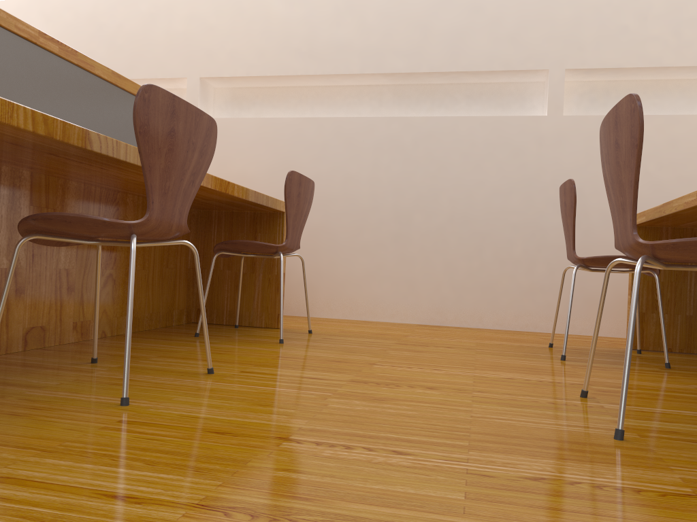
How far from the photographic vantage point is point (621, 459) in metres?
1.04

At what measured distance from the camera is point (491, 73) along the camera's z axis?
3.47 m

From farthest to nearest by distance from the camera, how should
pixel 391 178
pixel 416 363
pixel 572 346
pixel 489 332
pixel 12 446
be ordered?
pixel 391 178, pixel 489 332, pixel 572 346, pixel 416 363, pixel 12 446

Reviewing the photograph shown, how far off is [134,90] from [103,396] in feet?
5.08

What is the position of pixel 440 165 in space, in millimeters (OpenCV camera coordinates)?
(528, -552, 3483)

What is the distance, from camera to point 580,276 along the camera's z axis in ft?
10.8

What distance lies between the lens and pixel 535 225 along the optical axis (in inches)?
132

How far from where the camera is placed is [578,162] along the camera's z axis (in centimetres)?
332

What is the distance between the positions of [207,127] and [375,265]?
6.87 feet

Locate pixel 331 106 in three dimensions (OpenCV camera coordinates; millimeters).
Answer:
(-107, -989, 3856)

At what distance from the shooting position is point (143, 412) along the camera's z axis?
120cm

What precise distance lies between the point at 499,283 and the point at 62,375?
8.04 ft

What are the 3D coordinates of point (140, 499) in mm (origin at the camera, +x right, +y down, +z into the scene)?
(-265, 303, 768)

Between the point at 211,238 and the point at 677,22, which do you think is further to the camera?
the point at 677,22

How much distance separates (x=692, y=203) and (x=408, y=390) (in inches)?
45.9

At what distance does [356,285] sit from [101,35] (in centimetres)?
237

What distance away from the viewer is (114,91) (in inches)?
92.3

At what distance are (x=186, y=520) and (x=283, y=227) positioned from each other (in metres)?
2.22

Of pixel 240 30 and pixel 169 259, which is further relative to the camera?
pixel 240 30

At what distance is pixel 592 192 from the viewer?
330 centimetres

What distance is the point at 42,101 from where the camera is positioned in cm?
197

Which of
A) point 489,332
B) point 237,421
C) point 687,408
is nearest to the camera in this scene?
point 237,421
